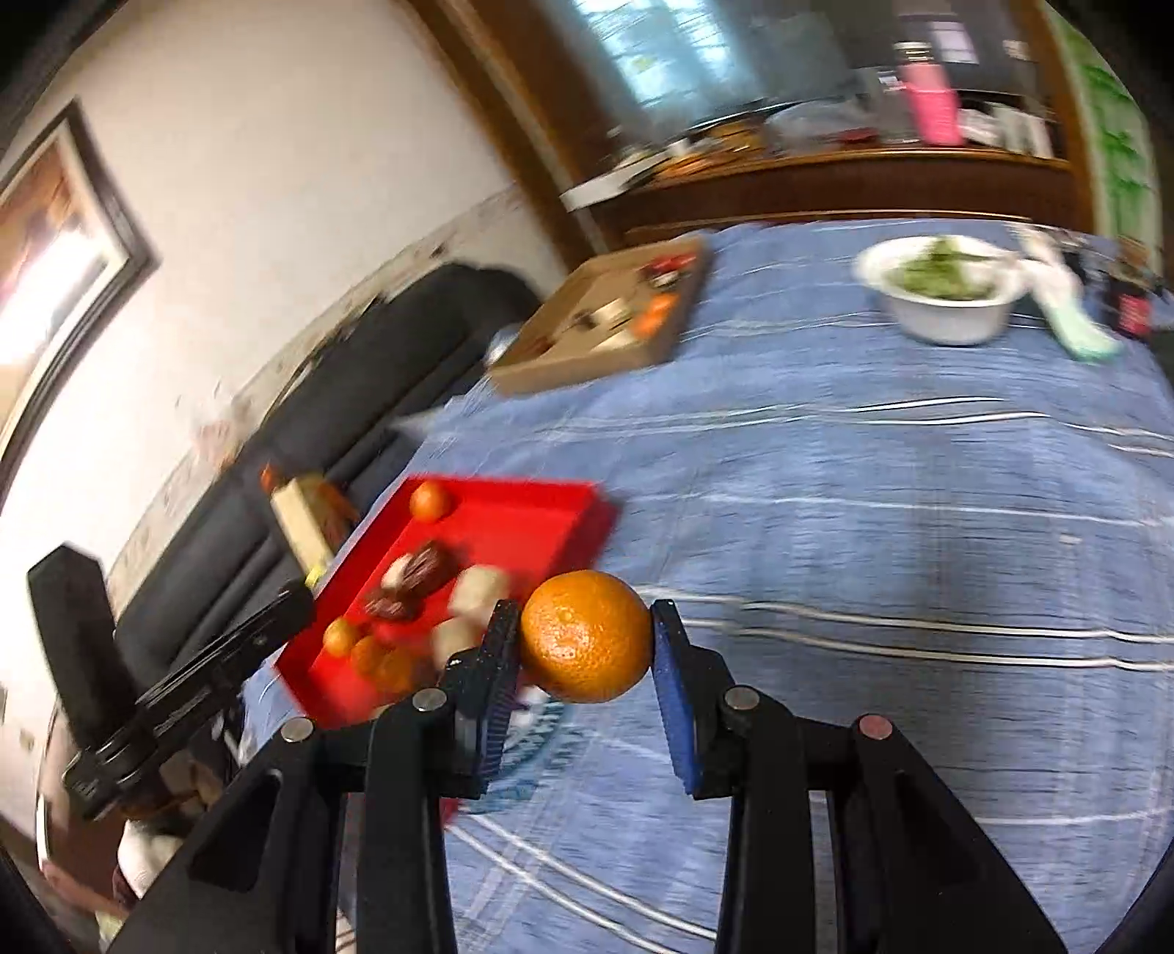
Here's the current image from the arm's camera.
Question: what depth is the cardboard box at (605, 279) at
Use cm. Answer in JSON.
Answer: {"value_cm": 62.3}

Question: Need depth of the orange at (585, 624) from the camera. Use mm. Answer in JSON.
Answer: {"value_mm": 98}

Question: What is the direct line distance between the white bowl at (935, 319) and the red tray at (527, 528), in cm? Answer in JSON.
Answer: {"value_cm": 34.2}

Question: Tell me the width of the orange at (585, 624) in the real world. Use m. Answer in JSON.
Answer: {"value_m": 0.031}

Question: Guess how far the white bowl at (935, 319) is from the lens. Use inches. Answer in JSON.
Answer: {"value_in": 9.1}

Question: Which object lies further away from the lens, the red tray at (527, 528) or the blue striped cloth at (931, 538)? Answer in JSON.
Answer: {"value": "red tray"}

